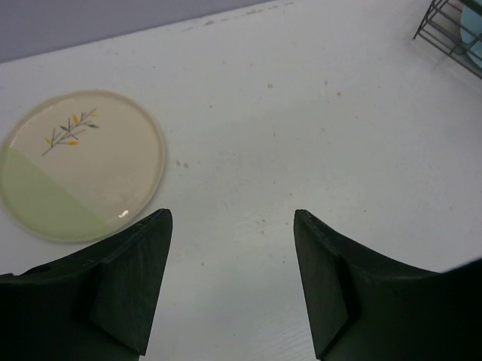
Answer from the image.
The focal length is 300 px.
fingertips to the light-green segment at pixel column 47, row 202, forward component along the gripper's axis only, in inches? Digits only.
5
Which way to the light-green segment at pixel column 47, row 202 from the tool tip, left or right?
left
